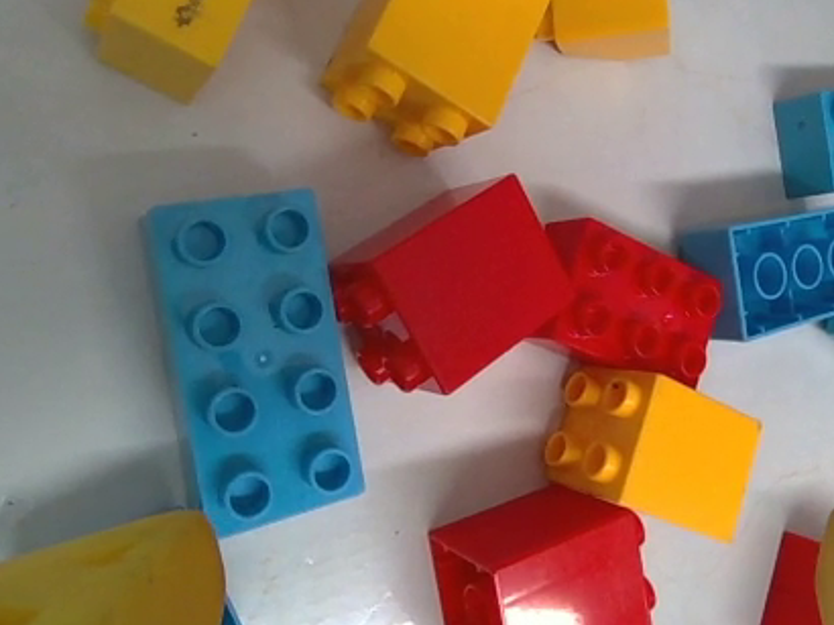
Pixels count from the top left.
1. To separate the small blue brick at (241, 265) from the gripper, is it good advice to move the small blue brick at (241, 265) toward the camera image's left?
Yes
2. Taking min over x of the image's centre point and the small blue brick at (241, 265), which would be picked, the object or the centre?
The object
